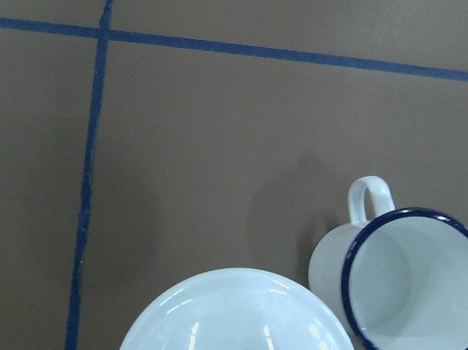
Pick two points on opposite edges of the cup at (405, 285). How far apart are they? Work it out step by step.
Actual span ≈ 10.3 cm
Edge pixels: (368, 349), (446, 215)
Span in pixels = √((446 - 368)² + (349 - 215)²) = 155 px
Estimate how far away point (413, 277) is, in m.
0.329
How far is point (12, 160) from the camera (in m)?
0.360
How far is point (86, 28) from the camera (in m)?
0.374
